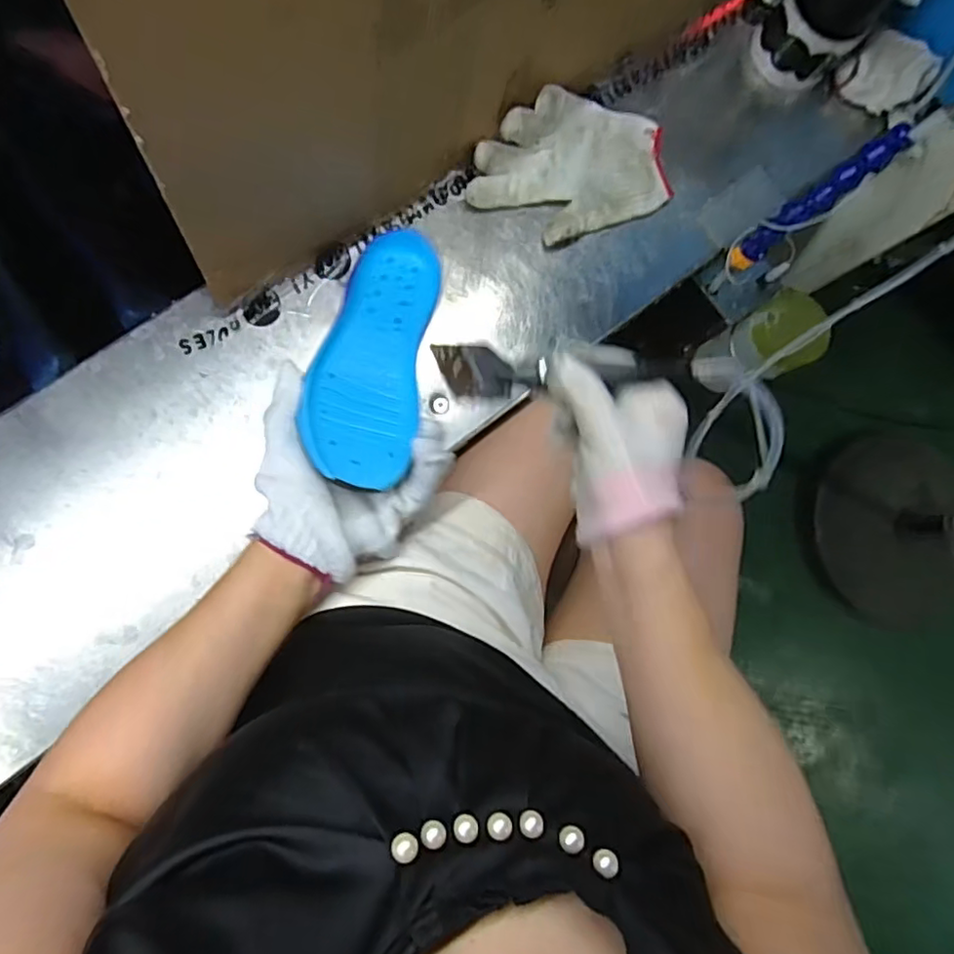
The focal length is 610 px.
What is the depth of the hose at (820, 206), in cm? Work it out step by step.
Opposite edges: (727, 267), (912, 129)
Real span ≈ 19.7 cm
Apparent span = √((912 − 727)² + (267 − 129)²) = 231 px
Depth = focal length × real span / apparent span = 610 × 19.7 / 231 = 52.0 cm
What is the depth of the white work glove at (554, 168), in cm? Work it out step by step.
Opposite edges: (463, 195), (671, 194)
Real span ≈ 18.7 cm
Apparent span = √((671 − 463)² + (195 − 194)²) = 208 px
Depth = focal length × real span / apparent span = 610 × 18.7 / 208 = 54.8 cm
